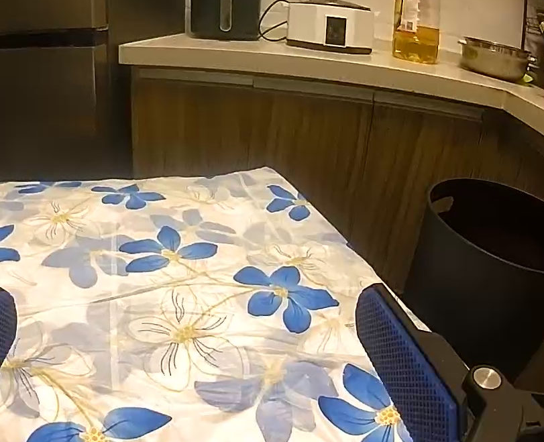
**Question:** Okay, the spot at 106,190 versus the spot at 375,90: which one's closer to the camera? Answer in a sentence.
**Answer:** From the camera's viewpoint, the closer of the spot at 106,190 and the spot at 375,90 is the spot at 106,190.

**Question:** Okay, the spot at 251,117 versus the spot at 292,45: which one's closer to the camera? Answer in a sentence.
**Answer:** From the camera's viewpoint, the closer of the spot at 251,117 and the spot at 292,45 is the spot at 251,117.

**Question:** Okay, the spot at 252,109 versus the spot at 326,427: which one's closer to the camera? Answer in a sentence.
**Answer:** From the camera's viewpoint, the closer of the spot at 252,109 and the spot at 326,427 is the spot at 326,427.

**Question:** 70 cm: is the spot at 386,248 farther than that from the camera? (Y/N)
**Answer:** Y

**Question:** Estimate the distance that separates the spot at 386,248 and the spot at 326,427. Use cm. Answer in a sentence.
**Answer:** In the real scene, the spot at 386,248 and the spot at 326,427 are separated by 90.0 cm, point to point.

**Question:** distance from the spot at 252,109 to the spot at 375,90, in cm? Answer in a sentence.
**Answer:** distance from the spot at 252,109 to the spot at 375,90 is roughly 30.4 cm

